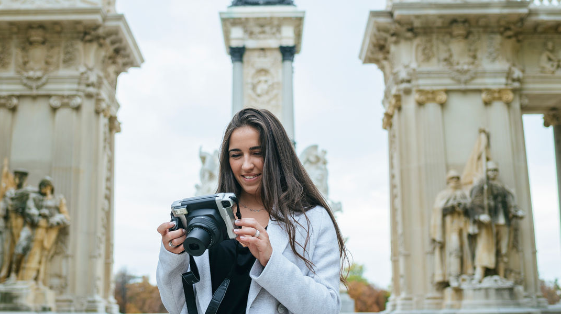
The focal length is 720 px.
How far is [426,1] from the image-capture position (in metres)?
18.0

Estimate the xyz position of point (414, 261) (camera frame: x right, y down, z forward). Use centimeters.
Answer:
(321, 252, 1759)

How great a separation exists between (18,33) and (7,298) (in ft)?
22.6

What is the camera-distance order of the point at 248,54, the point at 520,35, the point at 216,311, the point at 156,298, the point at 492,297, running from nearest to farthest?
the point at 216,311, the point at 492,297, the point at 520,35, the point at 248,54, the point at 156,298

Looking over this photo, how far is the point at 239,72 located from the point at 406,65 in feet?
22.4

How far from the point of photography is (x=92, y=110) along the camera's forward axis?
1839 centimetres

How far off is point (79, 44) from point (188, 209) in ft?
54.8

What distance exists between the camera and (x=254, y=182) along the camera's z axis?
312 cm

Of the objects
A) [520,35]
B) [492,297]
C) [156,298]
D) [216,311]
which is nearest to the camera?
[216,311]

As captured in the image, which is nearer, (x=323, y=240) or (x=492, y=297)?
(x=323, y=240)

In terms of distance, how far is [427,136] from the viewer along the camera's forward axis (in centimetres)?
1801

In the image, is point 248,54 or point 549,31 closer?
point 549,31

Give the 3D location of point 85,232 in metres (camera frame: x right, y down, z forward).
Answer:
(-4.82, 1.86, 17.80)

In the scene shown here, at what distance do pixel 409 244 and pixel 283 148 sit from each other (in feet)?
50.5

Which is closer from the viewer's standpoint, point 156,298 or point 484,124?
point 484,124

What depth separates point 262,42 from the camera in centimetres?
2373

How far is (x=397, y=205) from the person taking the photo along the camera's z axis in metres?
19.2

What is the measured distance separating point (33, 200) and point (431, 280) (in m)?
9.43

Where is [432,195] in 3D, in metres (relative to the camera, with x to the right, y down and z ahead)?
(3.69, 0.94, 17.66)

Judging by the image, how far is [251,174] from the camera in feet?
10.3

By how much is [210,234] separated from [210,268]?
1.37 ft

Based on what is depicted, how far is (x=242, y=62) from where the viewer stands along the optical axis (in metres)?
23.6

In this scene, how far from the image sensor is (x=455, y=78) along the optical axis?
60.0 ft
